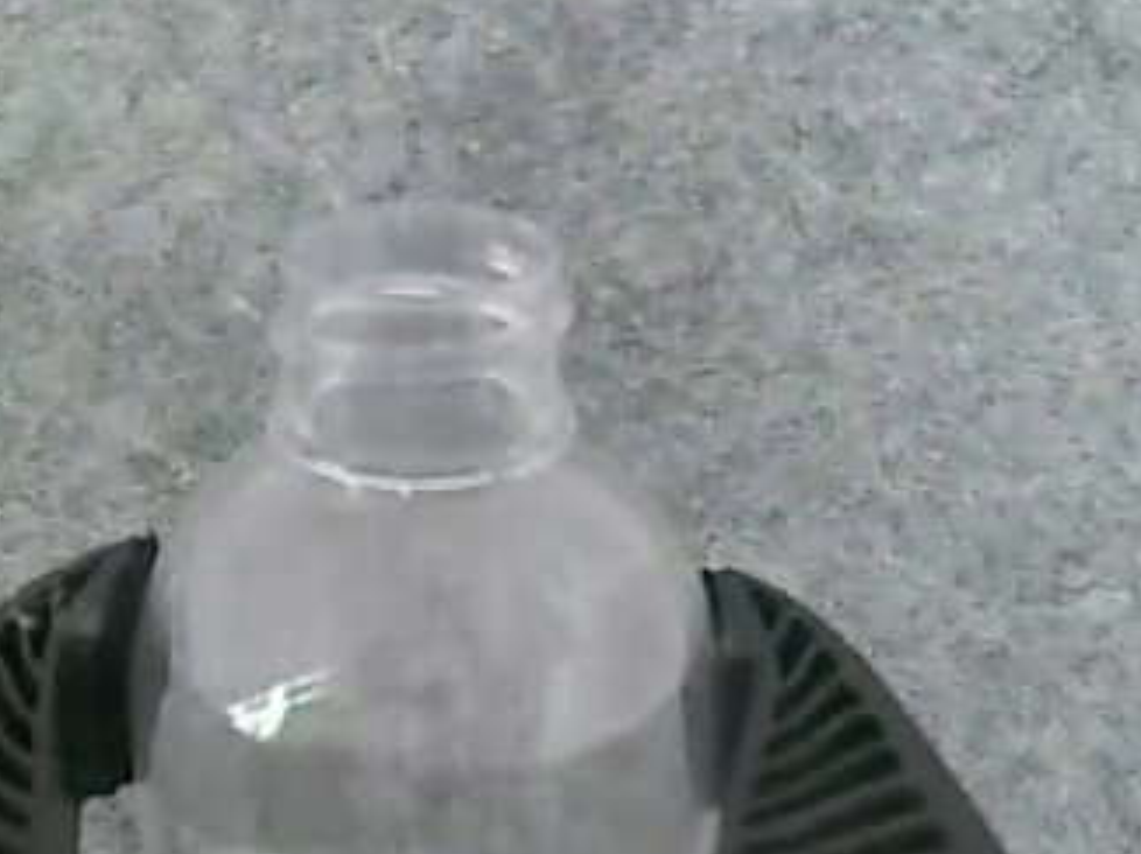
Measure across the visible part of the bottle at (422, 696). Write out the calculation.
Real span ≈ 4.2 cm
Opposite edges: (138, 696), (684, 696)
Span in pixels = 684 - 138 = 546 px
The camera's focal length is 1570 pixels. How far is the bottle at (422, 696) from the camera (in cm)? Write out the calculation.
Depth = focal length · real span / span in pixels = 1570 · 4.2 / 546 = 12.1 cm
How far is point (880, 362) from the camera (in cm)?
27.5
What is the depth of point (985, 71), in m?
0.30
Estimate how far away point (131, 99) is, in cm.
29.6
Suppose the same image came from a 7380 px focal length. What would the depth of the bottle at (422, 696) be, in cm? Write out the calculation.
Depth = focal length · real span / span in pixels = 7380 · 4.2 / 546 = 56.8 cm
